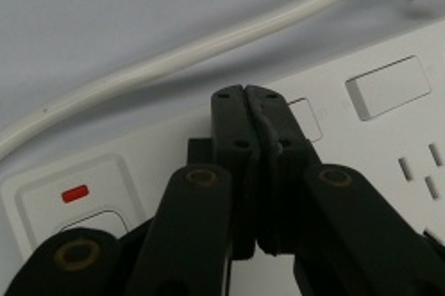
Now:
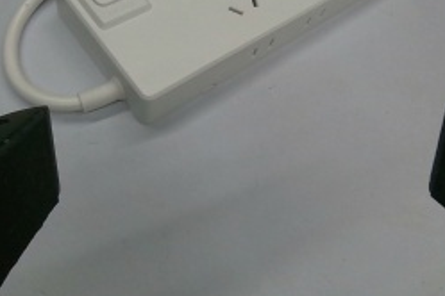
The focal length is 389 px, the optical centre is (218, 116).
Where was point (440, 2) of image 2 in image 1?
out of view
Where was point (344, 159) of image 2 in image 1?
out of view
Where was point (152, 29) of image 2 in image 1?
out of view
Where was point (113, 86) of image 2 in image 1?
out of view
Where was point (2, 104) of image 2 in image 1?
out of view
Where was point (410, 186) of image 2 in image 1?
out of view
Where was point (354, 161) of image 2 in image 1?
out of view
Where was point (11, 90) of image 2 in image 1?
out of view
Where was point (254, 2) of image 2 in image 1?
hidden
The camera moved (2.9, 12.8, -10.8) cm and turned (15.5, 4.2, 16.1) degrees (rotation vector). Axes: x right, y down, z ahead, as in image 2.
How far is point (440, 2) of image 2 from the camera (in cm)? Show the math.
In image 1: out of view, so can't triangulate
Estimated depth ≈ 27.6 cm
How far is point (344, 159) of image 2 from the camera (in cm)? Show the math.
In image 1: out of view, so can't triangulate
Estimated depth ≈ 20.4 cm
